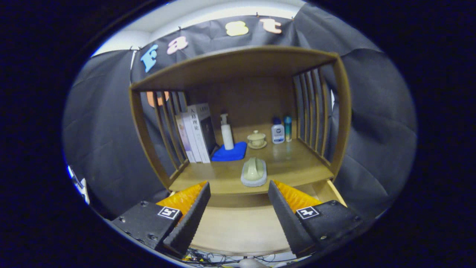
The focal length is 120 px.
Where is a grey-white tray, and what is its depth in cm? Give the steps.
Pixel: (253, 172)
Opposite edges: (241, 172), (266, 172)
Apparent span = 266 − 241 = 25 px
Physical span ≈ 7.2 cm
Depth = focal length × physical span / apparent span = 120 × 7.2 / 25 = 34.6 cm
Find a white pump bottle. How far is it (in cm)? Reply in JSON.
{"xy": [227, 133], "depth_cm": 54.7}
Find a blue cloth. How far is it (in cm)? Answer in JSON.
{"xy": [231, 152], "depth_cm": 51.1}
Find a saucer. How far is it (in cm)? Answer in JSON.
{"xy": [253, 147], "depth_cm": 54.8}
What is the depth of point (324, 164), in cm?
32.3
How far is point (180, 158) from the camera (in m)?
0.438
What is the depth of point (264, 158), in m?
0.460
